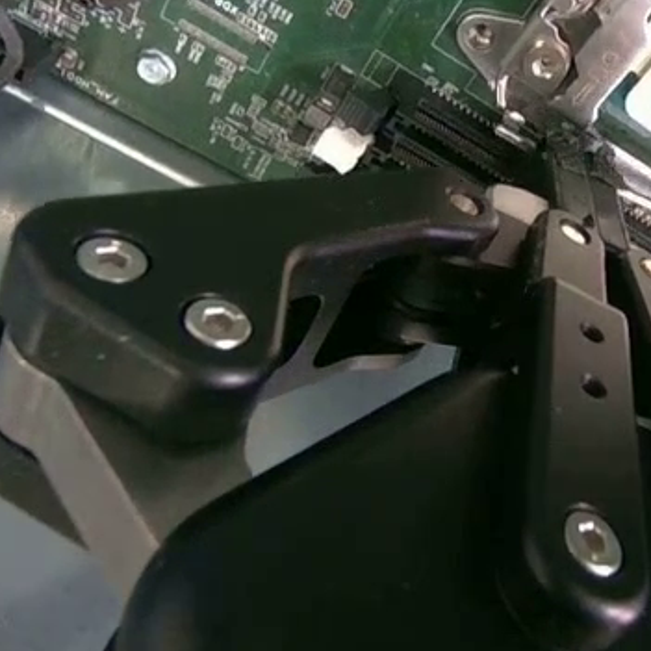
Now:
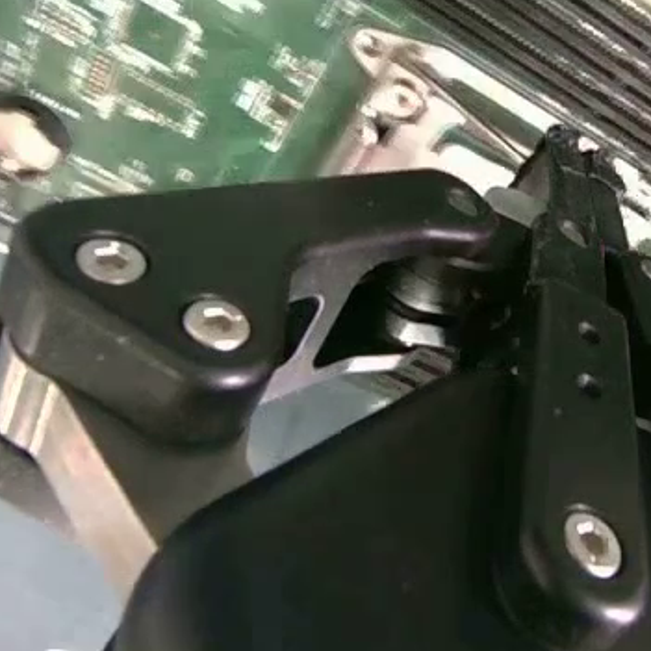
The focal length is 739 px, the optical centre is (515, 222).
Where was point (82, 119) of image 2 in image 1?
out of view
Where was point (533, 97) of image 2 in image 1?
out of view
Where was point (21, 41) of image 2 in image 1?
out of view
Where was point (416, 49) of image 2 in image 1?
out of view
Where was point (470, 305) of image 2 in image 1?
moved
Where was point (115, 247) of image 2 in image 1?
on the gripper
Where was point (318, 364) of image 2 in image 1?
on the gripper
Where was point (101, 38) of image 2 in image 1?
out of view
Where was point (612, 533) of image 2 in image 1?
on the gripper
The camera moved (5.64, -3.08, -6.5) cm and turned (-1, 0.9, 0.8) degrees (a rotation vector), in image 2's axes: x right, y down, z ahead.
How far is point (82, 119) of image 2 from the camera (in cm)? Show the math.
Same point in image 1: out of view, so can't triangulate
Estimated depth ~ 19.7 cm
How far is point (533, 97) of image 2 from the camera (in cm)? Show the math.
Same point in image 1: out of view, so can't triangulate
Estimated depth ~ 18.3 cm
